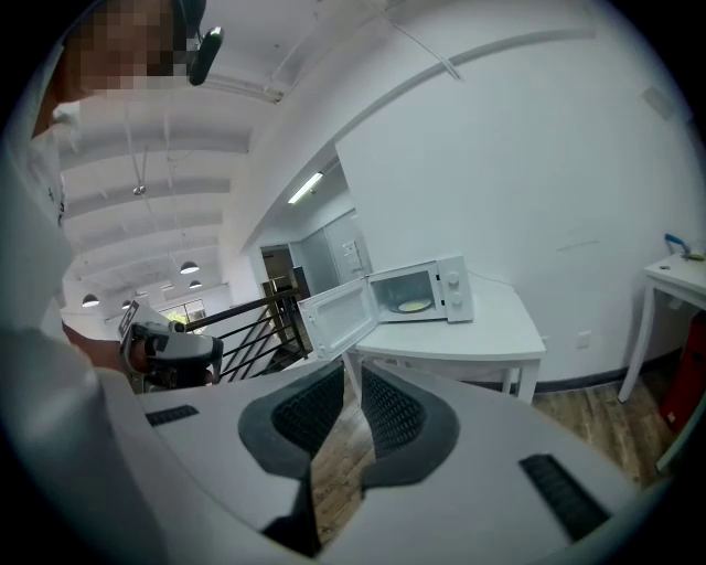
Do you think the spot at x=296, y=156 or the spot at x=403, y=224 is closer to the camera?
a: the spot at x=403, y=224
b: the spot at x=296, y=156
a
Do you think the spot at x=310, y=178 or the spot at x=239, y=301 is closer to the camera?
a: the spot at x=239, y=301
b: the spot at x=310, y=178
b
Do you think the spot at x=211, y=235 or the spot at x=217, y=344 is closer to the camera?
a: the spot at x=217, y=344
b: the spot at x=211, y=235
a
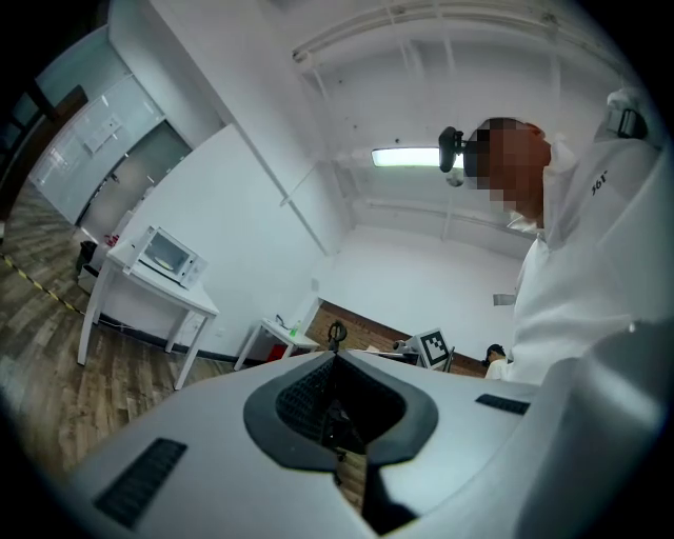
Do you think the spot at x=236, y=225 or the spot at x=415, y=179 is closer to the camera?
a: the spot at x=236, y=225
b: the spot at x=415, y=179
a
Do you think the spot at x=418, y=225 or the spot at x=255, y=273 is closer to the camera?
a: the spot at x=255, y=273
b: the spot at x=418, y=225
a
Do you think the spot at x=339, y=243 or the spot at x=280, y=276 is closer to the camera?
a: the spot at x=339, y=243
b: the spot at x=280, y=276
b
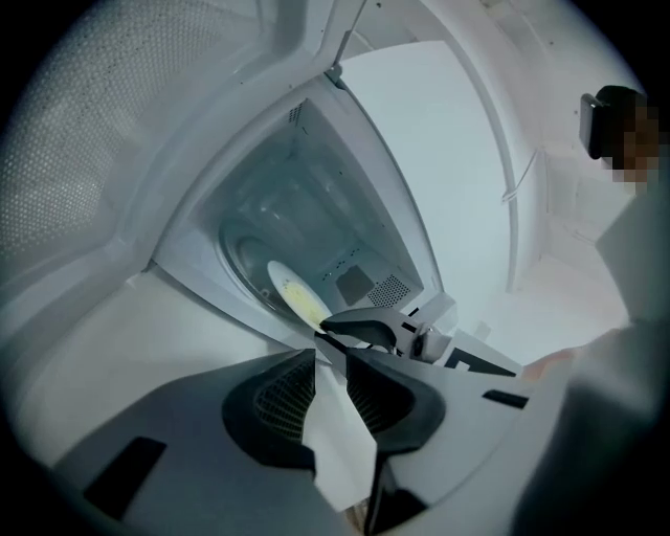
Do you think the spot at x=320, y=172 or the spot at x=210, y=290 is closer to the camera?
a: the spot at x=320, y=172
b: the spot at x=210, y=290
b
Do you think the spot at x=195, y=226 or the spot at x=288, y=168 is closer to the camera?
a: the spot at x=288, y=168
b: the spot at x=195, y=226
b
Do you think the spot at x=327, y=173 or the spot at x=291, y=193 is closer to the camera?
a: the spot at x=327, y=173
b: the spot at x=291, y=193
a
